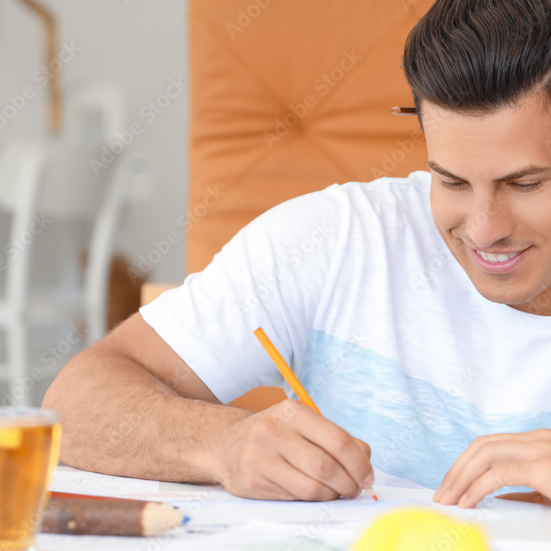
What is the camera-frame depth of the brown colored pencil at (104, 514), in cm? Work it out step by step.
Edge pixels: (44, 510), (183, 523)
Physical size across the line of sight: about 8.9 cm
Apparent size = sqrt((183 - 44)^2 + (523 - 510)^2) = 140 px
Focal length: about 2140 px
Distance = focal length * physical size / apparent size = 2140 * 8.9 / 140 = 136.0 cm
